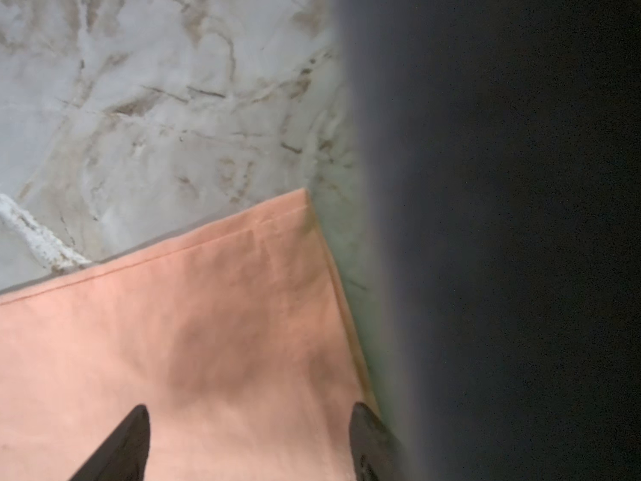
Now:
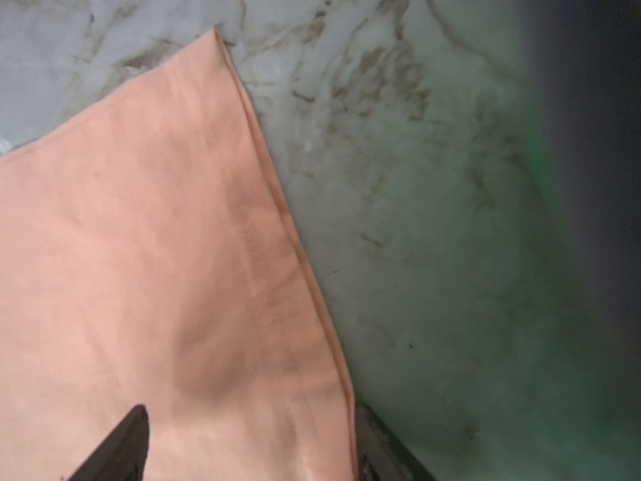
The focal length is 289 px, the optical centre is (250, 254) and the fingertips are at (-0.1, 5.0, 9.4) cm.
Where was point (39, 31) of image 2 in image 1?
[27, 74]
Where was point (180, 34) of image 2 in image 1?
[172, 84]
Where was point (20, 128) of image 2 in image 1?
[6, 171]
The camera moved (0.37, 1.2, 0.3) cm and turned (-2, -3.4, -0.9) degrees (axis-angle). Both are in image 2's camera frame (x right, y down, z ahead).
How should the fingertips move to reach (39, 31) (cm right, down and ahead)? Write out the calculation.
Match in image 1: (27, 74)
Lens distortion: small
Without the rotation = (27, 74) rotated by (2, 3.4, 0.9) degrees = (51, 64)
Shift in y = 64 - 31 = 33 px
Pixels from centre = 64 - 254 = -190 px
Depth = (focal length * move down - pixels from centre * move ahead) / shift = (289 * 1.2 - (-190) * 0.3) / 33 = (346.8 - (-57)) / 33 = 403.8 / 33 = 12.2 cm
Right of the camera ≈ -8.9 cm
Down from the camera ≈ -8.9 cm
Offset = (right, down, depth) - fingertips = (-8.9, -8.9, 12.2) - (-0.1, 5.0, 9.4) = (-8.8, -13.9, 2.8) cm
Between the fingers? no
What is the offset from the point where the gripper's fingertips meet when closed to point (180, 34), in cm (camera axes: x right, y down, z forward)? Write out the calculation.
Match in image 1: (172, 84)
Lens distortion: small, but non-square pixels can throw off triangulation
Depth by eye ≈ 11.5 cm
Right of the camera ≈ -2.8 cm
Down from the camera ≈ -8.2 cm
Offset = (right, down, depth) - fingertips = (-2.8, -8.2, 11.5) - (-0.1, 5.0, 9.4) = (-2.7, -13.2, 2.1) cm
Between the fingers? no
